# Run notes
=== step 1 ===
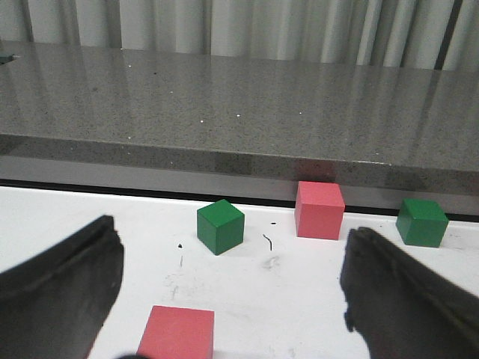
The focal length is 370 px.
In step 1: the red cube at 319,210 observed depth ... 511 mm
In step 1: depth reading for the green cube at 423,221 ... 510 mm
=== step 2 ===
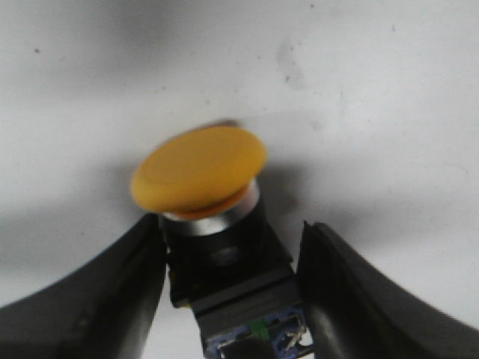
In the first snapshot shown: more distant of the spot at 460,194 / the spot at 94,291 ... the spot at 460,194
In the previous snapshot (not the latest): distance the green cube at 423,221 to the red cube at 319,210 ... 142 mm
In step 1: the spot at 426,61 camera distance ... 1104 mm
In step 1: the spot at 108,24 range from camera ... 1150 mm
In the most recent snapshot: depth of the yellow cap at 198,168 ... 100 mm
